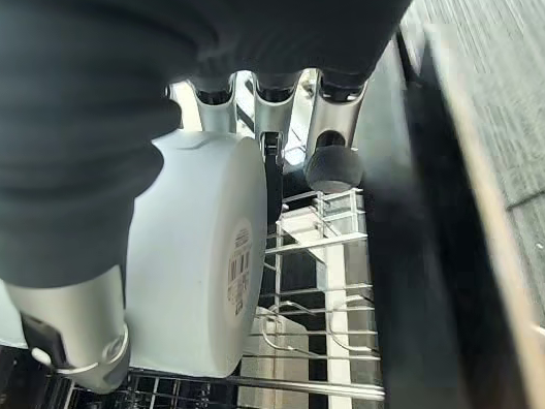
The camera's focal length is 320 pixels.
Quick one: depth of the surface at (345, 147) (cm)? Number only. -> 12.7
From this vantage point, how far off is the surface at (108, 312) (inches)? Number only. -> 2.6
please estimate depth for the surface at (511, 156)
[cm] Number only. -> 68.4
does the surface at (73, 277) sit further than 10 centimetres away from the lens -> no
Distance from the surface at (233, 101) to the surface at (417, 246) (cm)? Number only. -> 9.6
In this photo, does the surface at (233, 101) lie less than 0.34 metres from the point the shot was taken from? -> yes
